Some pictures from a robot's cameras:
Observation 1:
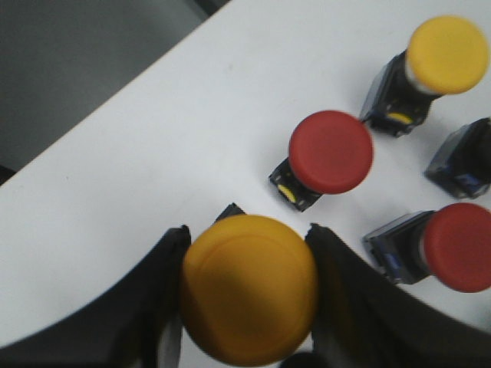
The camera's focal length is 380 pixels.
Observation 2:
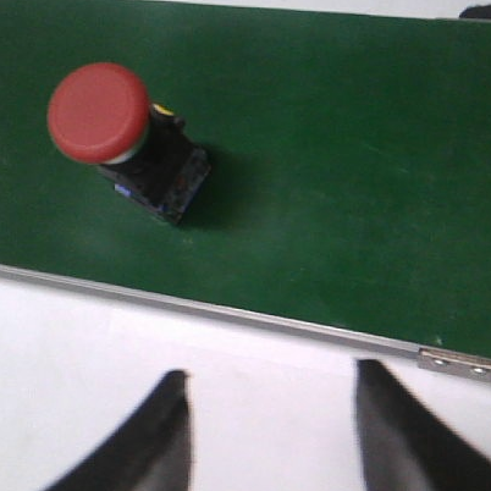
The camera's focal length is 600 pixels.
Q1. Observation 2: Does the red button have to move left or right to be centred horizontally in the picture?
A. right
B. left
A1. A

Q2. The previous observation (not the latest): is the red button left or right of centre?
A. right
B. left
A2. A

